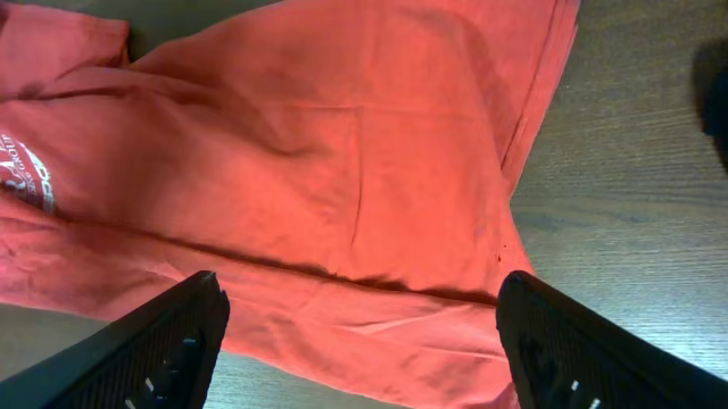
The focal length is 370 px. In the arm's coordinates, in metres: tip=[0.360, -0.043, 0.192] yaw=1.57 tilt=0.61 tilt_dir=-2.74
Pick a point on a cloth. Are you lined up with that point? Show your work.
Cloth: at (291, 157)
Going straight down, the gripper lands at: (430, 280)
Offset right in the picture ≈ -0.116 m
Offset up in the picture ≈ 0.102 m
Picture right, in the arm's axes = (cos(yaw), sin(yaw)) = (cos(1.57), sin(1.57)) = (0.001, 1.000)
Picture up, in the arm's axes = (-sin(yaw), cos(yaw)) = (-1.000, 0.001)
Move = offset right × picture right + offset up × picture up = -0.116 × (0.001, 1.000) + 0.102 × (-1.000, 0.001) = (-0.102, -0.116) m
Goal = tip + move = (0.360, -0.043) + (-0.102, -0.116) = (0.258, -0.159) m
Length of the move = √((-0.102)² + (-0.116)²) = 0.154 m
Lined up (within 0.02 m)? 0.154 ≥ 0.02, so no
